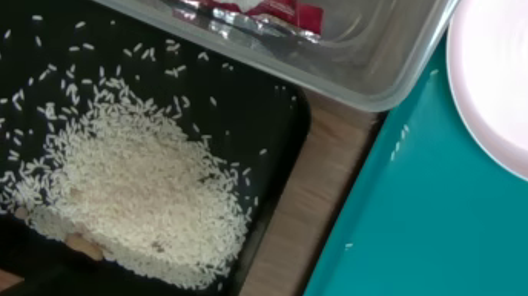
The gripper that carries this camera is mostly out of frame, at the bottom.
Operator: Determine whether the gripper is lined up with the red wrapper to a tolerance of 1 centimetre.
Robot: No
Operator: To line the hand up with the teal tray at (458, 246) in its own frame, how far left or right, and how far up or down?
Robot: The alignment correction needed for the teal tray at (458, 246) in the gripper's frame is 9.8 centimetres to the right and 16.5 centimetres down.
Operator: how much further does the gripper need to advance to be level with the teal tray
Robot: Ignoring sideways offset, the teal tray is ahead of the fingertips along the gripper's pointing direction by 20.8 centimetres.
